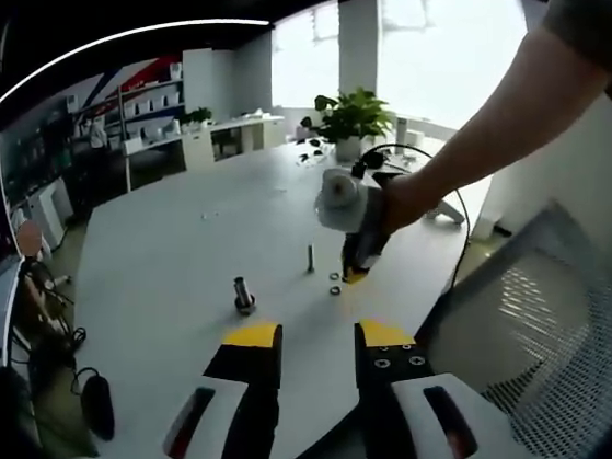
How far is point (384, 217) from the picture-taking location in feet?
0.90

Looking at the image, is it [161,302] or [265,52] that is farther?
[265,52]

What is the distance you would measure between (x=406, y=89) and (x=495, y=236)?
1880mm

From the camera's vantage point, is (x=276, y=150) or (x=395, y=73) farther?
(x=395, y=73)

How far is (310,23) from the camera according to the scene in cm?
268.9

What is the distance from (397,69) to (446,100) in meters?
0.68

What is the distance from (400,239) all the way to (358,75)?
2.60 meters

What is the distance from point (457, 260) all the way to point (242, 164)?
37.92 inches

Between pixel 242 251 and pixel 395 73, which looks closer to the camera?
pixel 242 251

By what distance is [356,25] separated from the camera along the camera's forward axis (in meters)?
1.94

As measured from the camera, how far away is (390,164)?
987mm

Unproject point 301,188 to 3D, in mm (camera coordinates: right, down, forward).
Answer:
(-15, -135, 768)

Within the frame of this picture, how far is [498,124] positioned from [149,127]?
18.370 feet

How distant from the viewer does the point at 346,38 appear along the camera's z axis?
212.0cm

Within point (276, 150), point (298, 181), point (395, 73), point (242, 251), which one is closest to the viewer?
point (242, 251)

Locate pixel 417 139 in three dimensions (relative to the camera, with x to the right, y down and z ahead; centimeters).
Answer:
(75.5, -60.7, 136.4)

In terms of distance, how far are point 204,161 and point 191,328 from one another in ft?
9.45

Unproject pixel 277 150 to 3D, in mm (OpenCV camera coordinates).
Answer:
(-164, -446, 1263)

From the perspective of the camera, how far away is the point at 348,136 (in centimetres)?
91.5

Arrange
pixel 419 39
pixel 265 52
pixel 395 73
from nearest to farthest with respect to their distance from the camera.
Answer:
pixel 419 39 < pixel 395 73 < pixel 265 52

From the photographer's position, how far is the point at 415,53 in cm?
180.9

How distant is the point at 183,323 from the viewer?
32.1 cm

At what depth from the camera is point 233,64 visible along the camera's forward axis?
14.656 ft
